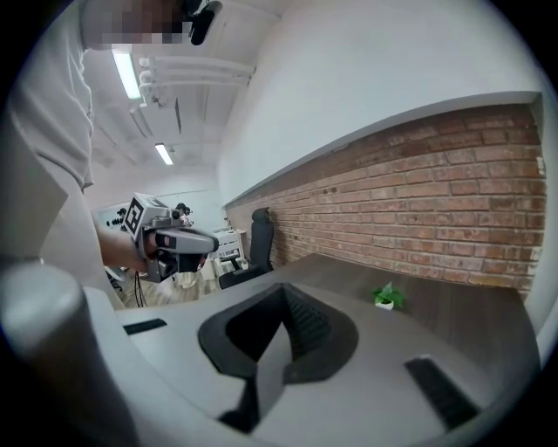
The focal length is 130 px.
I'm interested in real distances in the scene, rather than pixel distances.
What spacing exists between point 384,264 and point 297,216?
0.726 metres

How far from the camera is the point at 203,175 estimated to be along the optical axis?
4.038 m

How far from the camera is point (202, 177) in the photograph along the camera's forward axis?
402.7 cm

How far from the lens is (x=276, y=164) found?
1.001 metres

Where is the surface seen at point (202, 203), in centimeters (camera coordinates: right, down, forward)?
(-274.2, -51.9, 402.9)

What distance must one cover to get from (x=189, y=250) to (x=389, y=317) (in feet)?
1.861

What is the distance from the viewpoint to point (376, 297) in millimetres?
330

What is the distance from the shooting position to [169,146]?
8.147 ft

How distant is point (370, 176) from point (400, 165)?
15.3cm

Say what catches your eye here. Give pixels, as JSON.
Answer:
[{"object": "brick wall", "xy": [436, 202]}]

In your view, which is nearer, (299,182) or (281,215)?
(299,182)

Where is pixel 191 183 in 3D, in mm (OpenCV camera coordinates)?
(-3090, -1185, 3799)

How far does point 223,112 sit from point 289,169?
7.474 ft

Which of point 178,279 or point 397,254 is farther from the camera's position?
point 178,279

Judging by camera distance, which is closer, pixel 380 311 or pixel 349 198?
pixel 380 311

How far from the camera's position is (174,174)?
345.8 cm

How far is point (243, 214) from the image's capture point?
2509 millimetres

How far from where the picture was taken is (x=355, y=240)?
700 millimetres
